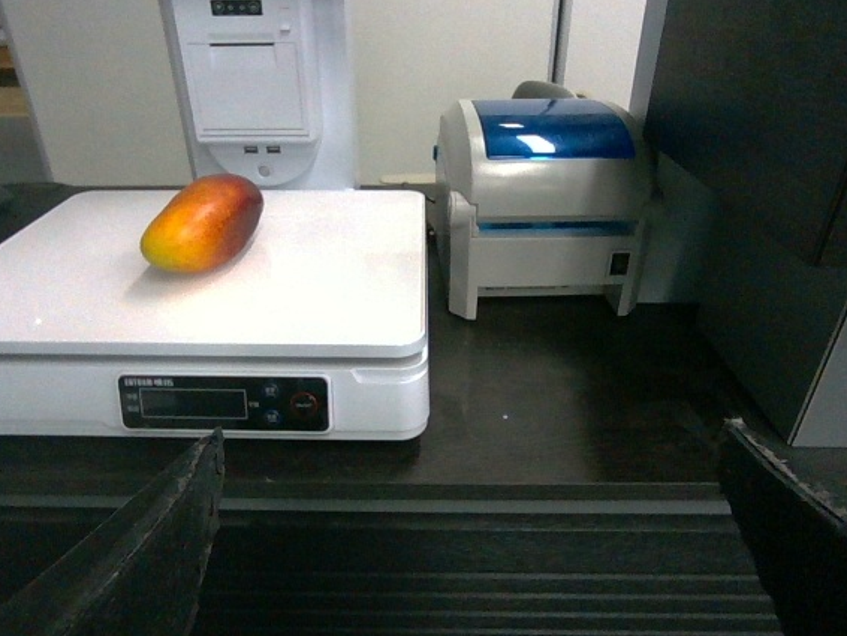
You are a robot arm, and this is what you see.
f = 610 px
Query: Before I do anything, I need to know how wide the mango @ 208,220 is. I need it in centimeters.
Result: 5.8
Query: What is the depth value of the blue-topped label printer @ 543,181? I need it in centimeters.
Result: 49.1
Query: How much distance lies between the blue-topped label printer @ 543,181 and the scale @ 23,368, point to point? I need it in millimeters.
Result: 392
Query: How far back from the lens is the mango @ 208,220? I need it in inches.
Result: 16.6
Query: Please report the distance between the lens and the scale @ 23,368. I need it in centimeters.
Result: 37.3
